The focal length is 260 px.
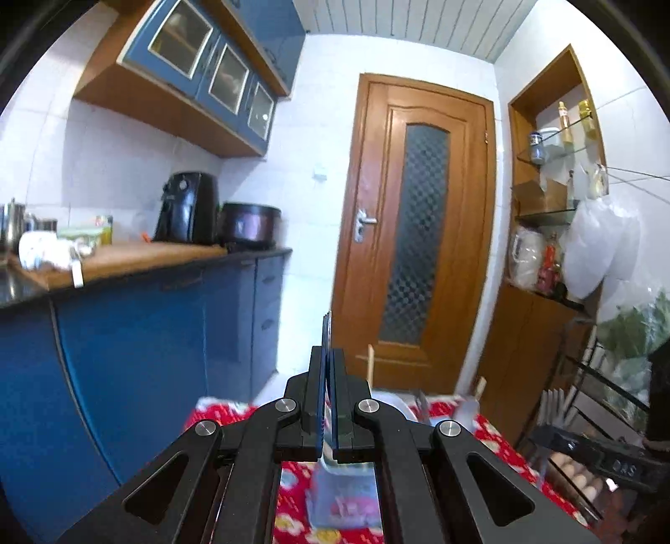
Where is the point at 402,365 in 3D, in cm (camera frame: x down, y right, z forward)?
(47.3, 43.4, 146.9)

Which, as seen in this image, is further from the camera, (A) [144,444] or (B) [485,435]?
(A) [144,444]

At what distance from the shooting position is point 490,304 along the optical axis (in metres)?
1.285

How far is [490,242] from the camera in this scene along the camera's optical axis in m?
1.271

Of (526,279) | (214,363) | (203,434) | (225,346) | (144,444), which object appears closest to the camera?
(203,434)

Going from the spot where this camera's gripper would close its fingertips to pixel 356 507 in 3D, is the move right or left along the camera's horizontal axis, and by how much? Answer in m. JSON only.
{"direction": "right", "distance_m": 0.027}

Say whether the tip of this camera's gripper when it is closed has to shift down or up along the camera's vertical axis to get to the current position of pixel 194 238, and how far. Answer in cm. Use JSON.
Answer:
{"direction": "up", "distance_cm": 20.9}

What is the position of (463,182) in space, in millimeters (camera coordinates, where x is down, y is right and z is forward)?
(-595, 758, 1242)

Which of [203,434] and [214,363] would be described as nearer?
[203,434]

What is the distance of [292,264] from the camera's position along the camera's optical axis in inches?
57.60

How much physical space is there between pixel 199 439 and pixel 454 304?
150.8 centimetres

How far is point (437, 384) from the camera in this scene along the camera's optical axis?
1450 millimetres

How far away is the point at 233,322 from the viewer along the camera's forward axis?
92.6 cm

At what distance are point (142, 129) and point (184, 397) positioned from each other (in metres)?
1.057

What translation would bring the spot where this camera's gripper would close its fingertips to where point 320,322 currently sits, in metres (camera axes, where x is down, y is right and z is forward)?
(0.172, -0.055, 1.373)

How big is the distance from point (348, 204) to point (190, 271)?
966mm

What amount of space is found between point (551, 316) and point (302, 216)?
1.323 metres

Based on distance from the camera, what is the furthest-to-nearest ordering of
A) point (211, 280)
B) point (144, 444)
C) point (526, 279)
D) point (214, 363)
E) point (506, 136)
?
point (506, 136), point (526, 279), point (214, 363), point (211, 280), point (144, 444)

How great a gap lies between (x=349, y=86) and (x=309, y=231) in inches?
37.77

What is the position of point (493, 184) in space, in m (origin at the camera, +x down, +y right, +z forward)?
(-0.602, 0.957, 1.209)

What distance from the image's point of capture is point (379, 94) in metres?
1.212

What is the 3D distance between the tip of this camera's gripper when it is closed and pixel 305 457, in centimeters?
6.7

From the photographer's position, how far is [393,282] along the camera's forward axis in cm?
140.7

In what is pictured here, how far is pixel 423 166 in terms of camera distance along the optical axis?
127.0 cm

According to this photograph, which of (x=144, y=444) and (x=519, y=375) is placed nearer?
(x=144, y=444)

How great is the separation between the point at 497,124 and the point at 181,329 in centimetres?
191.3

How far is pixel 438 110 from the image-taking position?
1180mm
